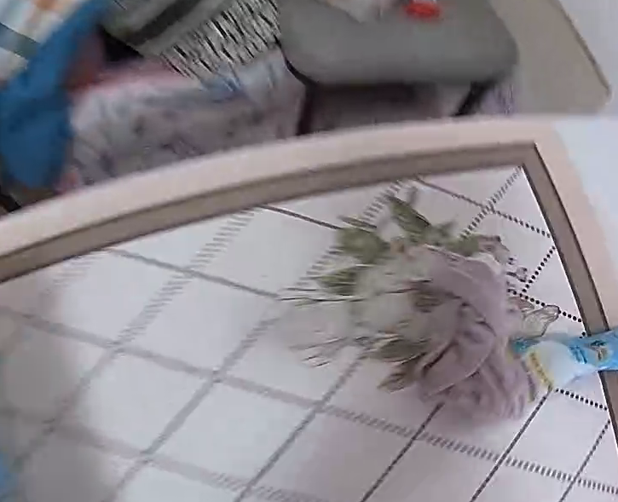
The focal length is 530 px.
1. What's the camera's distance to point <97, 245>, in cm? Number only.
30.2
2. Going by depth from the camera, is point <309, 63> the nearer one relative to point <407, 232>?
Nope
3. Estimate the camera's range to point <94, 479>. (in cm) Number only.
25.2
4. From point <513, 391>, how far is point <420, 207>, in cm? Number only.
13.5
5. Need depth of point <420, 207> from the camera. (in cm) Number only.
34.3
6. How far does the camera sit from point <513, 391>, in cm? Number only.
26.8
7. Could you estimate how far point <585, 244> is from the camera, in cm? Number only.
35.6
